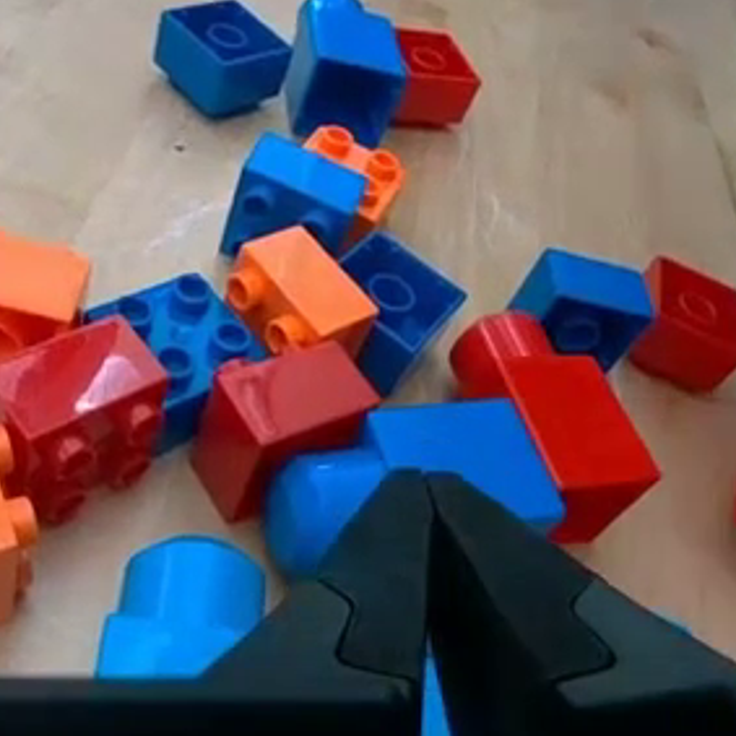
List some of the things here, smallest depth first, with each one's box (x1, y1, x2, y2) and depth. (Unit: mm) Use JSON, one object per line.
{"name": "blue toy brick", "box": [96, 536, 265, 679], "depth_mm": 142}
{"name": "blue toy brick", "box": [263, 447, 385, 580], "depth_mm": 169}
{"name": "blue toy brick", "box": [361, 401, 564, 533], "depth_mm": 184}
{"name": "blue toy brick", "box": [86, 273, 268, 453], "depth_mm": 194}
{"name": "orange toy brick", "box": [226, 226, 377, 356], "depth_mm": 197}
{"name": "blue toy brick", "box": [221, 133, 367, 255], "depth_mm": 218}
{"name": "blue toy brick", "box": [341, 231, 466, 395], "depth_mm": 229}
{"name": "blue toy brick", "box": [507, 250, 653, 372], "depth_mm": 232}
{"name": "orange toy brick", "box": [304, 125, 406, 250], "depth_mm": 251}
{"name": "blue toy brick", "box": [153, 0, 291, 120], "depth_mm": 268}

